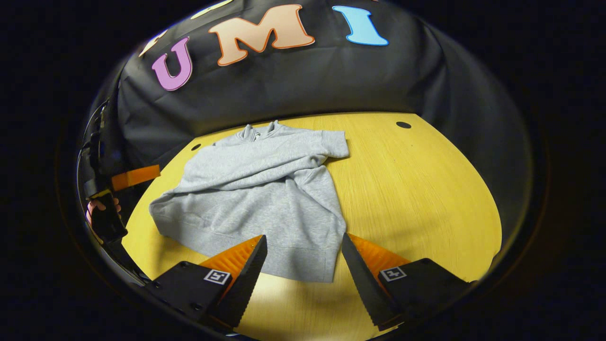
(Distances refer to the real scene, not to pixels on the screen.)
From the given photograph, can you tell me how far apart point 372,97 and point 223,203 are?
0.602 meters

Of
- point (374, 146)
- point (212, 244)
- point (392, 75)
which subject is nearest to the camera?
point (212, 244)

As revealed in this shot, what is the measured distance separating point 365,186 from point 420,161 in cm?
16.9

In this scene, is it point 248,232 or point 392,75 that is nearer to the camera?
point 248,232

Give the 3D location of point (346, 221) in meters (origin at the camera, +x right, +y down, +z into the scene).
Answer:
(0.063, 0.078, 0.206)

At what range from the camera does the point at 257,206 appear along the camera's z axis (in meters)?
0.243

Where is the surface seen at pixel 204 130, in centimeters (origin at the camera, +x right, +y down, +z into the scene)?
(-46.9, -23.5, 58.1)

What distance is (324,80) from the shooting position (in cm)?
43.4

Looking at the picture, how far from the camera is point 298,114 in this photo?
1.765 ft

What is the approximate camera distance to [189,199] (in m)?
0.279

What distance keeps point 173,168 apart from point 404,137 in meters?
0.812

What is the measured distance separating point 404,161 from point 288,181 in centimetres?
25.0

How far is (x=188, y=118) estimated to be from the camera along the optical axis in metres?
0.514

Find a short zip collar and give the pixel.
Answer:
(258,131)

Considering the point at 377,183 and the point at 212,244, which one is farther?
the point at 377,183

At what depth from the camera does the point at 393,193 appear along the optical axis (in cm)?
22.5

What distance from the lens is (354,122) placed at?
1.470ft

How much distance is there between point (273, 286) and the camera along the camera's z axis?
0.143 meters

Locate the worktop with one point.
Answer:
[416,189]
